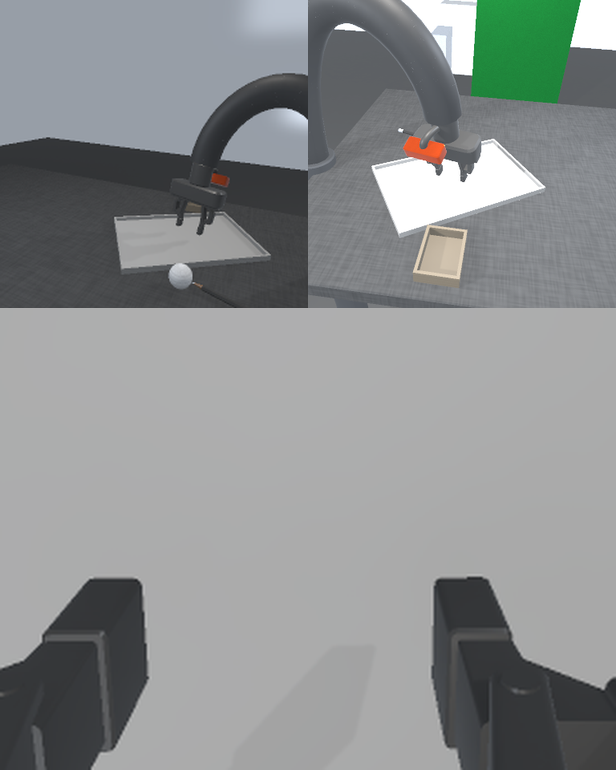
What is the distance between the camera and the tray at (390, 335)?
~11.4cm

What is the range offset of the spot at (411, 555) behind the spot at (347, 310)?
~2.3cm

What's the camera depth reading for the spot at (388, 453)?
~12.5cm

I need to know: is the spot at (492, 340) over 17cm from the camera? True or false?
false

